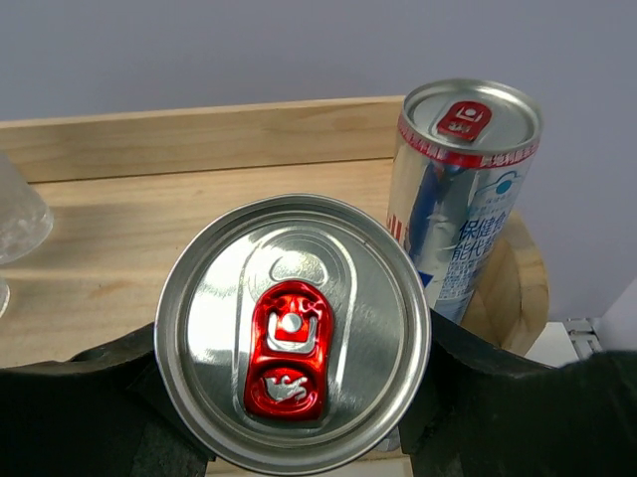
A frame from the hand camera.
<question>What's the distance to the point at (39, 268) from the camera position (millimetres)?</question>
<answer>263 millimetres</answer>
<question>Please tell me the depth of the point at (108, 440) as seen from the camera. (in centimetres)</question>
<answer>6.1 centimetres</answer>
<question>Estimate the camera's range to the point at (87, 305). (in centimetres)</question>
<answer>24.3 centimetres</answer>
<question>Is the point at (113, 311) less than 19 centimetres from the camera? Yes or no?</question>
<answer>no</answer>
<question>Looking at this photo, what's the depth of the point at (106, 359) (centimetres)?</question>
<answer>6.9 centimetres</answer>
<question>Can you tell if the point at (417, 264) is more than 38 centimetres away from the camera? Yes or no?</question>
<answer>no</answer>
